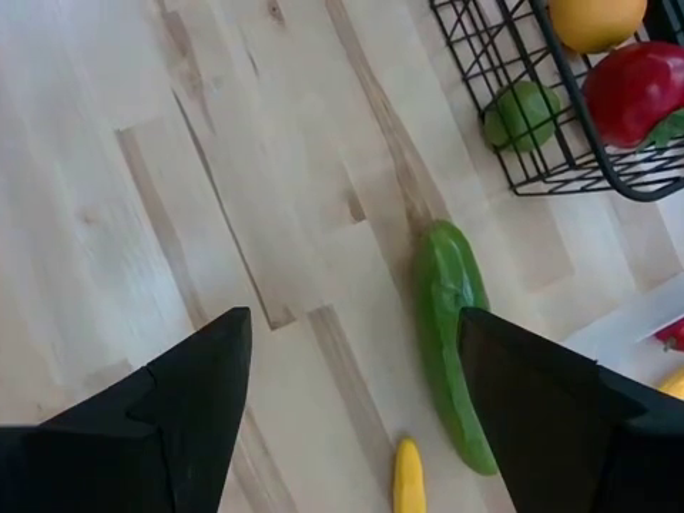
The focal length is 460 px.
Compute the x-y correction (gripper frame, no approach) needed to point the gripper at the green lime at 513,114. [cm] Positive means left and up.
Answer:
[-11.2, 3.5]
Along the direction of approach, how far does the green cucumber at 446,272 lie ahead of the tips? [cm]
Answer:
16.9
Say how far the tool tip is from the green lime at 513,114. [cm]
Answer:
24.1
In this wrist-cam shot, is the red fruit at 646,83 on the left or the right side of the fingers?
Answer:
right
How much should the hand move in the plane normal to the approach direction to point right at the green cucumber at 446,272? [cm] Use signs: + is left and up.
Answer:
[-6.7, -5.7]
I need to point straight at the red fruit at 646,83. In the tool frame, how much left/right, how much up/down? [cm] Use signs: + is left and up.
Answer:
[-19.3, 5.5]
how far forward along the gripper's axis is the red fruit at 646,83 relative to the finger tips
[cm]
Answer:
21.0
